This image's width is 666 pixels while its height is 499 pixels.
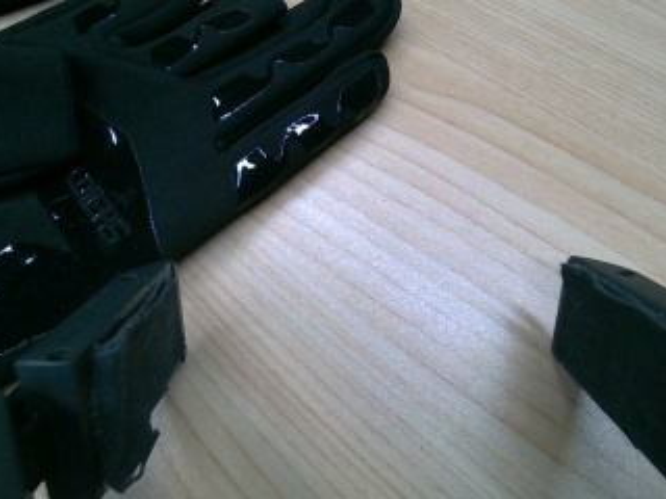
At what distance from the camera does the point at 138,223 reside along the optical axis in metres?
0.105

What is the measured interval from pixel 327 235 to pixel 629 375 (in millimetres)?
70

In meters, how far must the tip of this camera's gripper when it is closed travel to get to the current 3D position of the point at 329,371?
0.025

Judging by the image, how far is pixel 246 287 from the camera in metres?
0.109

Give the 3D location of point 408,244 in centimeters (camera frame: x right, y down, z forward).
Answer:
(1.9, -0.1, 11.6)

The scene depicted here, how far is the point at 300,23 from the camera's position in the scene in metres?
0.139

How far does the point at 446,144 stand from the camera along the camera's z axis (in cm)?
13.2

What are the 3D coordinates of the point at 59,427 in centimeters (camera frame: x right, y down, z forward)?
(-3.5, 2.3, 5.7)

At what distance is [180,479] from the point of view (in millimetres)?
90

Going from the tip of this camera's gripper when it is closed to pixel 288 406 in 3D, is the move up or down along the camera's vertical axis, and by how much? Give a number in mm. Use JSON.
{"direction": "down", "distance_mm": 27}

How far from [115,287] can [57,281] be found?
27mm

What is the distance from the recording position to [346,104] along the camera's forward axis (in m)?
0.129

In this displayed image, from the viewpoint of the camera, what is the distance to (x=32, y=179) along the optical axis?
0.108m

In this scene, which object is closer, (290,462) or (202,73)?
(290,462)

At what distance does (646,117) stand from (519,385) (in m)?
0.097

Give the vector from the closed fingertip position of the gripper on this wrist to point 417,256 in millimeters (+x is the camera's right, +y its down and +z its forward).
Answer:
(14, -5, 2)

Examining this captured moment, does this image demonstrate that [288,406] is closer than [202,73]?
Yes

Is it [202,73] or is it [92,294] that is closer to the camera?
[92,294]

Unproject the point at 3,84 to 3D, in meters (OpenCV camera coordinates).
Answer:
(-0.077, -0.039, 0.104)

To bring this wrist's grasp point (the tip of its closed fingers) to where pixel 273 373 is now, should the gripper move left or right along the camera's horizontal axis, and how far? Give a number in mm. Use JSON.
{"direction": "left", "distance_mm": 21}

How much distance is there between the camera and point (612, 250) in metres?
0.117

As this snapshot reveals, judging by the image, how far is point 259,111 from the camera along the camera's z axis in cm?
12.1

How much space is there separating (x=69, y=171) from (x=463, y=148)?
0.344ft

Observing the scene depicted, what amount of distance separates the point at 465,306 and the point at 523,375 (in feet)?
0.064

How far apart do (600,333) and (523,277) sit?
0.037 meters
